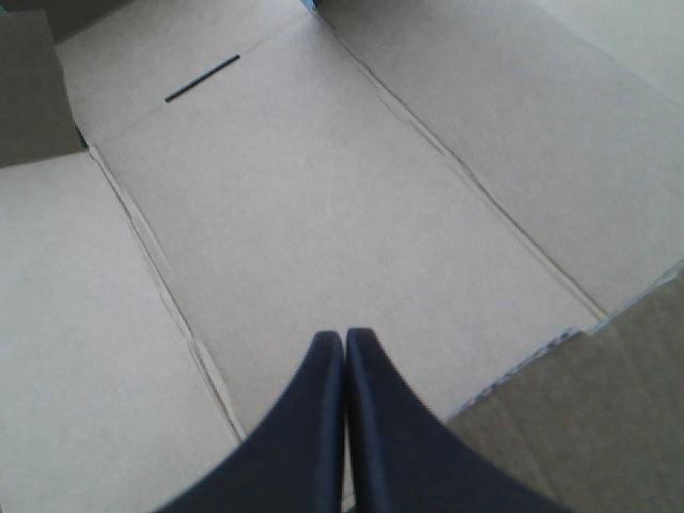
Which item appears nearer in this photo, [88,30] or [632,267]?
[632,267]

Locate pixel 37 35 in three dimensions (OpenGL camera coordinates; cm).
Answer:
(-17.6, 11.5, -31.4)

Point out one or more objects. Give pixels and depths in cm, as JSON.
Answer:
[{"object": "brown box", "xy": [322, 192], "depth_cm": 30.6}]

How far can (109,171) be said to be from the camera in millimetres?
343

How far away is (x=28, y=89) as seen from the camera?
0.326 m

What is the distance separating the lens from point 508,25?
335 mm

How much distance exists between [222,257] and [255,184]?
49mm

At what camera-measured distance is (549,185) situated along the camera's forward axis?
283mm

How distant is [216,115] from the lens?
0.346 metres

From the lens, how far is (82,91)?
14.87 inches

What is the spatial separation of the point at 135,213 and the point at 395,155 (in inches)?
6.39

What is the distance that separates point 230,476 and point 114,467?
0.235m

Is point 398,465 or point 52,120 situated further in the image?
point 52,120

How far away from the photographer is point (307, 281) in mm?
285

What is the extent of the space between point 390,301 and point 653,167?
154 millimetres

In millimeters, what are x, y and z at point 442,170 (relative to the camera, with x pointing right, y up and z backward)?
(59, 34, -299)

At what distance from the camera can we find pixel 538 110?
304 millimetres
